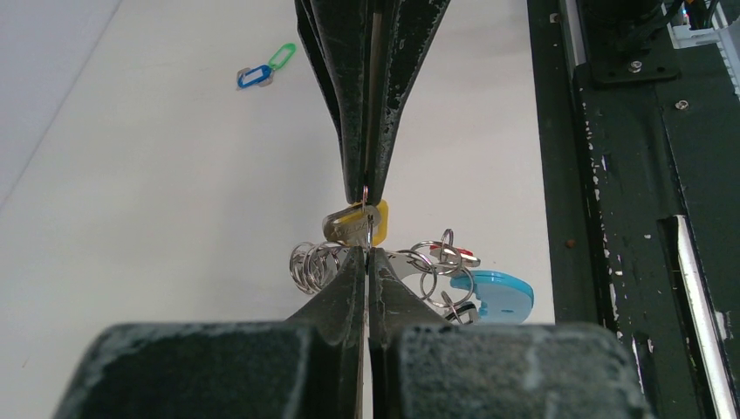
**Question:** What depth would a depth sensor at the camera report for the surface at (x=255, y=305) in centimetres?
**Answer:** ~35.5 cm.

**Question:** Tell me if the surface at (x=5, y=140) is beyond 40 cm from the camera.
**Answer:** Yes.

**Question:** In this picture, how far from the camera is the surface at (x=448, y=74) in centimetres?
**Answer:** ~42.0 cm.

